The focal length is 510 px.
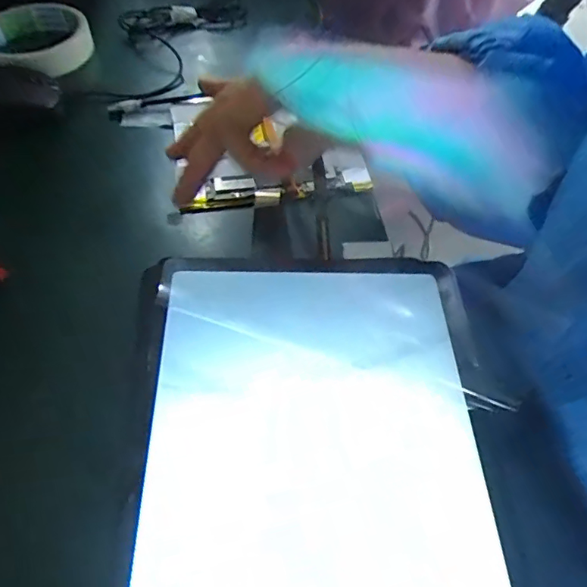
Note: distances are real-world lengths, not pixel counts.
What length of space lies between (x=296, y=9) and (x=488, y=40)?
1.306ft

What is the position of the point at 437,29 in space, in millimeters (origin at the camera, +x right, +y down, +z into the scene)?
(174, -318, 631)

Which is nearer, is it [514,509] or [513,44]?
[514,509]

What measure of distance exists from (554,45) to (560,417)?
17.6cm

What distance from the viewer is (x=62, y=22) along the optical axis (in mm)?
461

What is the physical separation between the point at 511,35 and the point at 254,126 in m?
0.126

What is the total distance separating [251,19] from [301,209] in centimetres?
28.8

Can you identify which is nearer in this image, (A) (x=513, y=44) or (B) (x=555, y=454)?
(B) (x=555, y=454)

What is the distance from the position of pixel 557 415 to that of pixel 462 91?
0.568 ft

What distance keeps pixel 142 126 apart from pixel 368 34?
41.3cm

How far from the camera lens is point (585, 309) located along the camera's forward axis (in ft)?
0.701

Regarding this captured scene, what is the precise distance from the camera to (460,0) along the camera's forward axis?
63.2cm

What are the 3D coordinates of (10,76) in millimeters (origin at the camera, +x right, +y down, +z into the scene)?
(-197, -151, 357)

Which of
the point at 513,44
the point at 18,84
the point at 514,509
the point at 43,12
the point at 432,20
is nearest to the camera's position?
the point at 514,509

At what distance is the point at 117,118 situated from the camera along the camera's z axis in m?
0.385

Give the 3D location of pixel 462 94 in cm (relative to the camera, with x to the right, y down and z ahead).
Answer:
(9.1, -10.8, 28.2)

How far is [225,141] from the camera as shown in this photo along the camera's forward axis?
0.776 ft

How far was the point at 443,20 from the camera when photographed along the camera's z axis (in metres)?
0.633

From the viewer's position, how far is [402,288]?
0.272 meters

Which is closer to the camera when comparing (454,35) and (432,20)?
(454,35)

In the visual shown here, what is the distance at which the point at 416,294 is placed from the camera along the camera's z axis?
27.3 centimetres

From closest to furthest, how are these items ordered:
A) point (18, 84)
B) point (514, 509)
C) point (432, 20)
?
1. point (514, 509)
2. point (18, 84)
3. point (432, 20)

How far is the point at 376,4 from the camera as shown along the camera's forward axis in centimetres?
64.3
